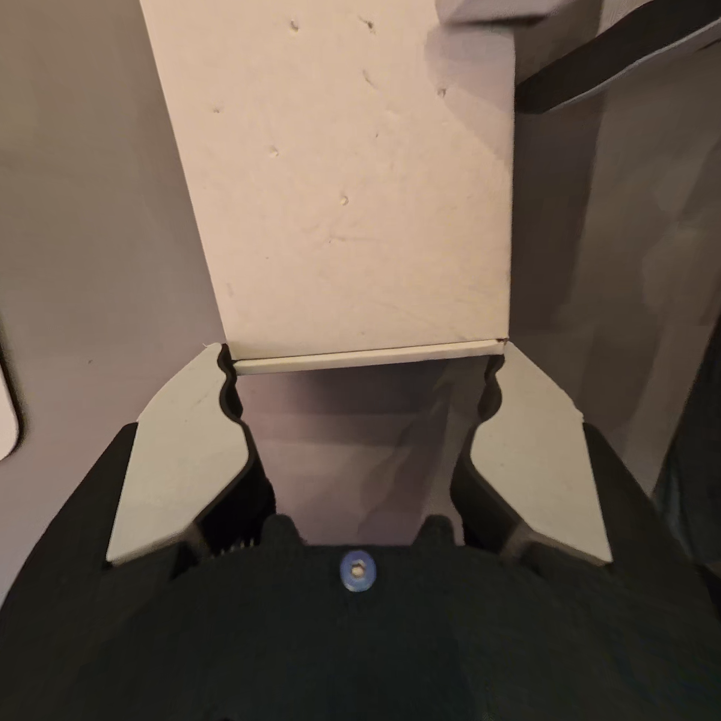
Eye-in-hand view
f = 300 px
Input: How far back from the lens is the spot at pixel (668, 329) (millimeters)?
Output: 184 mm
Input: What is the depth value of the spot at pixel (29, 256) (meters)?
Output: 0.150 m
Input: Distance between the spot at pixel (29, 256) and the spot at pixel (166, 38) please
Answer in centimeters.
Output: 13.1 cm
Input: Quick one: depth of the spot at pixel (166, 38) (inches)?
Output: 3.5 in
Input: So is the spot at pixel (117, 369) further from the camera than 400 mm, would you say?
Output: no
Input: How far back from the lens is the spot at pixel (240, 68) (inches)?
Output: 3.5 in
